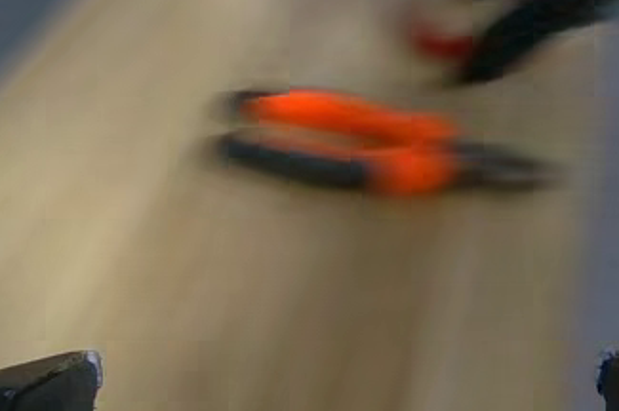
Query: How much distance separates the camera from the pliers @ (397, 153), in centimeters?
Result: Looking through the camera, the pliers @ (397, 153) is about 31.8 centimeters away.
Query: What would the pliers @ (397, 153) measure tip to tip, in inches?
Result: Measured end to end, the pliers @ (397, 153) is approximately 5.4 inches.
